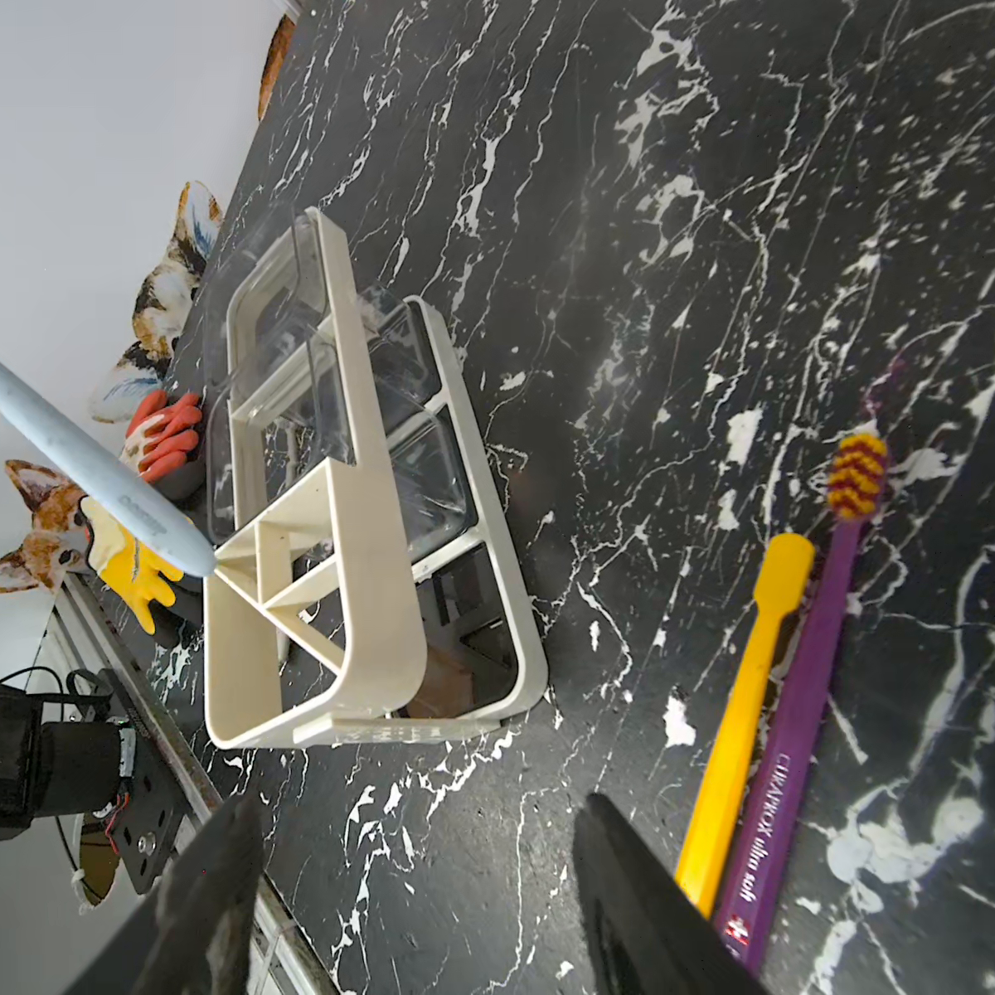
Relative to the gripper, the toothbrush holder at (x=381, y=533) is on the left.
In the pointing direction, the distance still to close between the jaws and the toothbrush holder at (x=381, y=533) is 4 in.
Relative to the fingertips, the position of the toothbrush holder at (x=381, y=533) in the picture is higher.
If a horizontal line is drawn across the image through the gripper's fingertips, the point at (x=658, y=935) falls below it.
